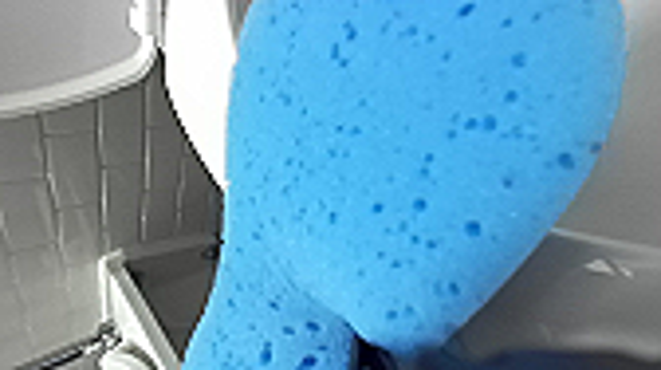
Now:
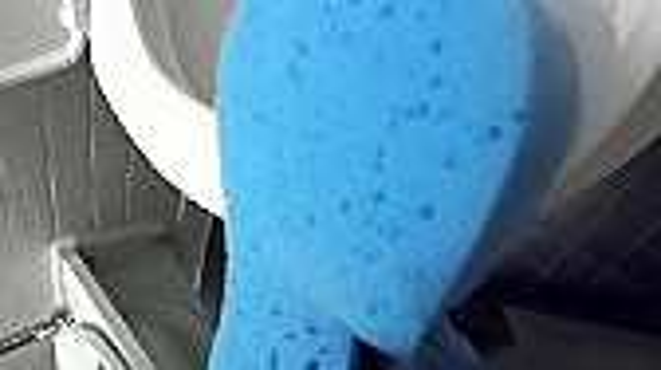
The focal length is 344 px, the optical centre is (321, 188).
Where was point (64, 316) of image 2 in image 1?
[111, 332]
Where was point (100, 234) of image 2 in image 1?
[147, 246]
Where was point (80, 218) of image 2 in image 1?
[128, 230]
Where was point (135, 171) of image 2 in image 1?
[187, 182]
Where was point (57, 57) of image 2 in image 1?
[123, 71]
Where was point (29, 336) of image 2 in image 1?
[77, 352]
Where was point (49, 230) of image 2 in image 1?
[99, 242]
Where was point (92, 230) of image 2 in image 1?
[139, 241]
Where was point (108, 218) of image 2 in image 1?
[156, 230]
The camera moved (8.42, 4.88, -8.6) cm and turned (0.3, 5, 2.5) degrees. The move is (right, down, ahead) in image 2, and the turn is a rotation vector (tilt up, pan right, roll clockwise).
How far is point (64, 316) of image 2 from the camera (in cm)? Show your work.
Same point in image 1: (111, 332)
Lens distortion: small
Corrected for the turn = (111, 332) rotated by (-0.3, -5, -2.5) degrees = (74, 353)
Shift in y = 353 - 316 = 37 px
Pixels from centre = 353 - 188 = 165 px
Depth = (focal length · move down - pixels from centre · move ahead) / shift = (344 · 4.88 - 165 · (-8.6)) / 37 = (1678.72 - (-1419)) / 37 = 3097.72 / 37 = 83.7 cm
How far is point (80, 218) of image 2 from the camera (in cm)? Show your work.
Same point in image 1: (128, 230)
Lens distortion: small
Corrected for the turn = (128, 230) rotated by (-0.3, -5, -2.5) degrees = (88, 244)
Shift in y = 244 - 218 = 26 px
Pixels from centre = 244 - 188 = 56 px
Depth = (focal length · move down - pixels from centre · move ahead) / shift = (344 · 4.88 - 56 · (-8.6)) / 26 = (1678.72 - (-481.6)) / 26 = 2160.32 / 26 = 83.1 cm
